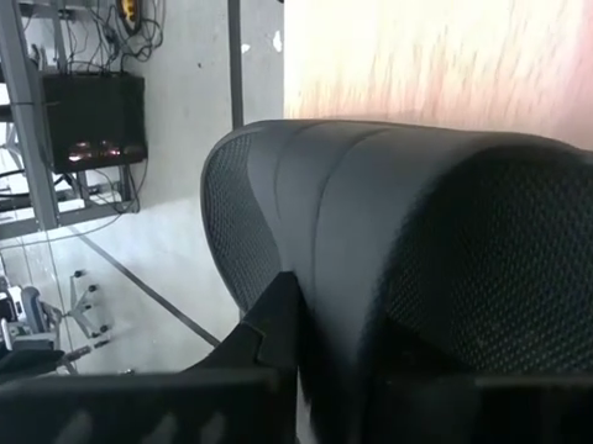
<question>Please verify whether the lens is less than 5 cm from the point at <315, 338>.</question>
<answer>no</answer>
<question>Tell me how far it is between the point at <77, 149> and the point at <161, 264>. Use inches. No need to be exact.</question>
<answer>32</answer>
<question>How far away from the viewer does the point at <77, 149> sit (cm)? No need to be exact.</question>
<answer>192</answer>
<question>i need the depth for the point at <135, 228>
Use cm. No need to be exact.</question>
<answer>254</answer>
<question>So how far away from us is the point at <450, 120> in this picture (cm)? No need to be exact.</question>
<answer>12</answer>
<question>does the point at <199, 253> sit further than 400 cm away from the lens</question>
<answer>no</answer>
